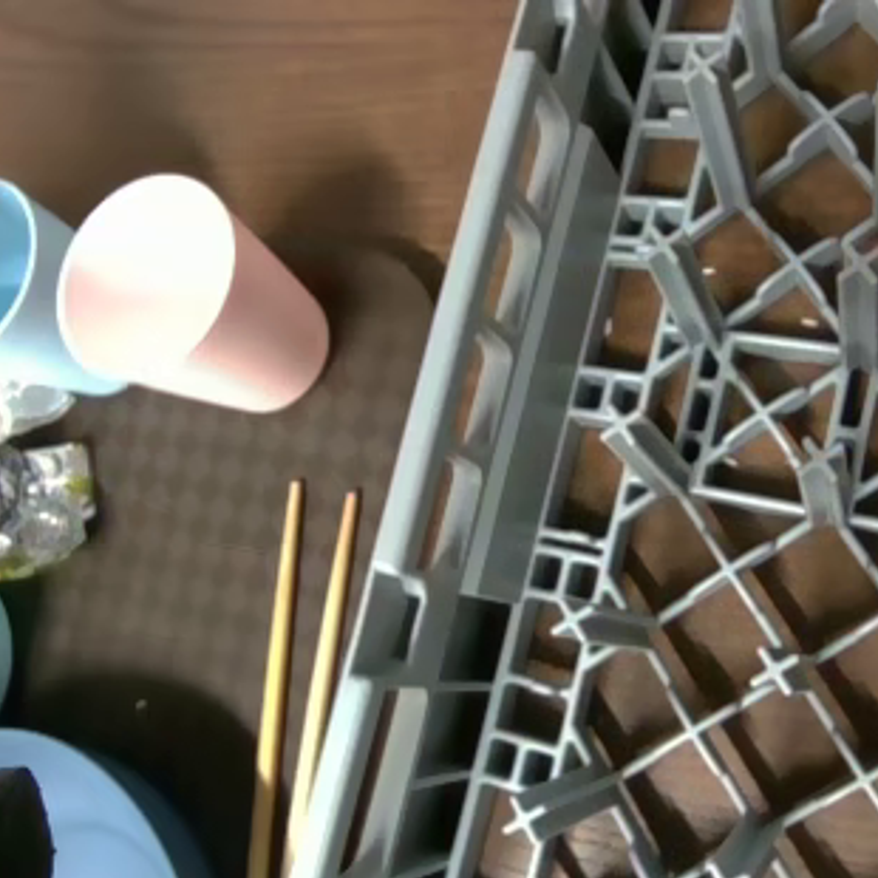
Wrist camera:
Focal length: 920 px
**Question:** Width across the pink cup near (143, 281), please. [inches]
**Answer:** roughly 3.8 in

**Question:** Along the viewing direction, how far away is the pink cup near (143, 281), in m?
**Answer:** Close to 0.357 m.

